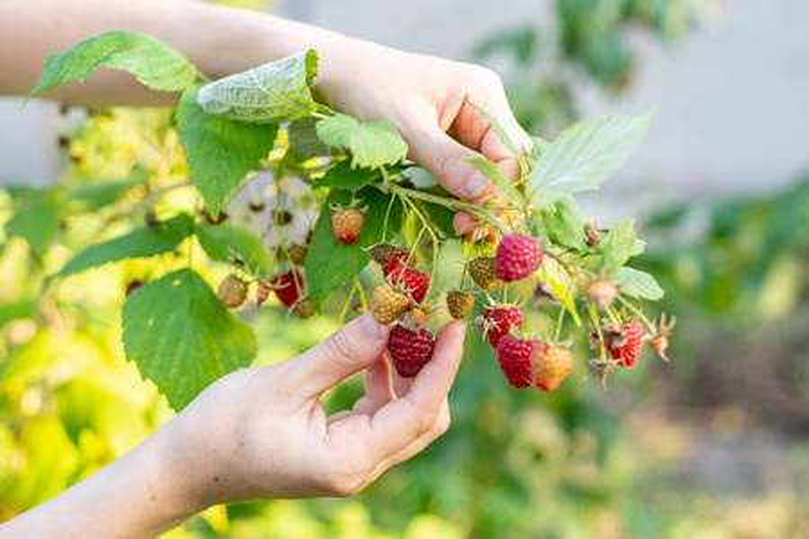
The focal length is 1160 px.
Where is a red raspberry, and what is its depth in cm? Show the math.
Pixel: (410, 349)
Edges: (408, 376), (410, 329)
Size in pixels = sqrt((410 - 408)^2 + (376 - 329)^2) = 47 px
True size: about 2.1 cm
Distance from the camera = focal length * true size / size in pixels = 1160 * 2.1 / 47 = 51.8 cm
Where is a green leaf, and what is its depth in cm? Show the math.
Pixel: (119, 58)
Edges: (45, 63), (191, 63)
Size in pixels = 191 - 45 = 146 px
True size: about 6.6 cm
Distance from the camera = focal length * true size / size in pixels = 1160 * 6.6 / 146 = 52.4 cm
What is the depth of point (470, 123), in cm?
55.4
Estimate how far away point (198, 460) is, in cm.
53.6
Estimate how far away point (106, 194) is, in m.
0.70
